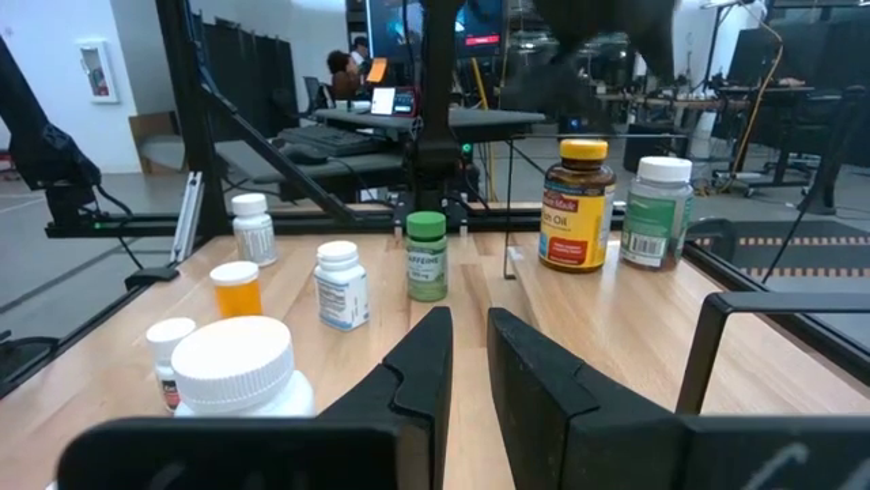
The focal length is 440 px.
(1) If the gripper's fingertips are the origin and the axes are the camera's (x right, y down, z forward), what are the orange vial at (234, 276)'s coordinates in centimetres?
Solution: (-20.2, 1.1, 31.7)
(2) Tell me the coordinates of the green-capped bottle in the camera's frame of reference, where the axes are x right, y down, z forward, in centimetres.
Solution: (-0.5, -2.7, 48.6)
